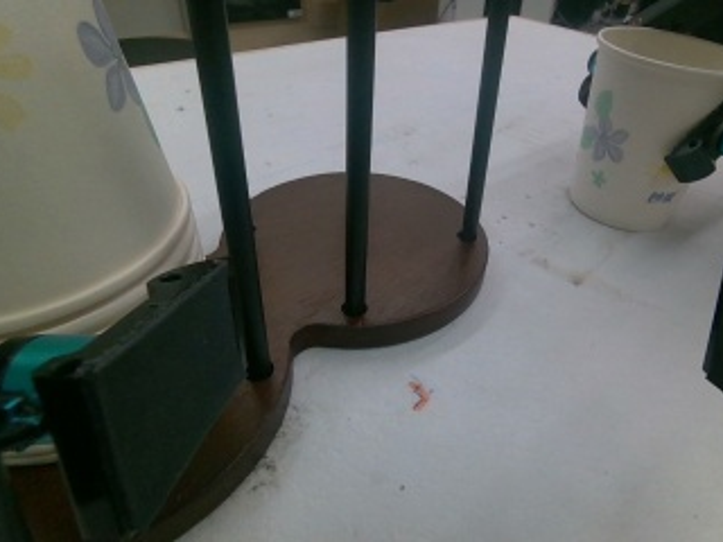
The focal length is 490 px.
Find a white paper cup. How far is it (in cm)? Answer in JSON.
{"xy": [667, 73], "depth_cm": 19.5}
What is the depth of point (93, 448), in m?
0.05
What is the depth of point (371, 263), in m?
0.19
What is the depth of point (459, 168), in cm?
28.4
